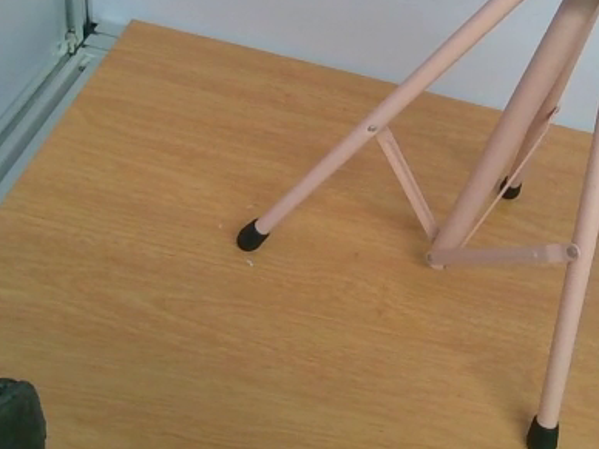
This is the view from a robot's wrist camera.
nearest to cam (pixel (85,364)|pixel (433,99)): pixel (85,364)
measured depth of pixel (383,219): 0.546 meters
distance from camera to pixel (139,145): 0.551 meters
range to pixel (429,309): 0.487 meters
